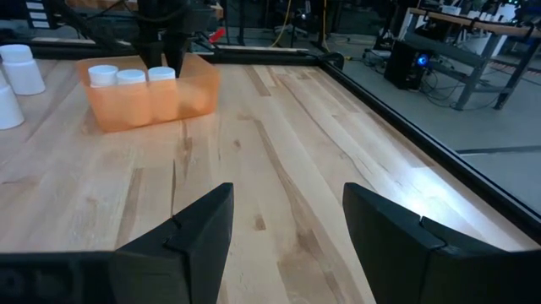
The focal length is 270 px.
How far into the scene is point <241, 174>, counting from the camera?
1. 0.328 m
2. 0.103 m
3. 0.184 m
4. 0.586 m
1. 0.328 m

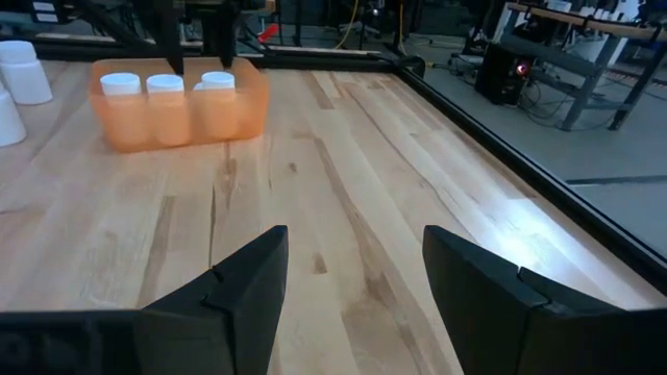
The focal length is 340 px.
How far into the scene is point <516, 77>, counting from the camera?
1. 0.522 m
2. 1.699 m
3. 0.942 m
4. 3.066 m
4. 3.066 m

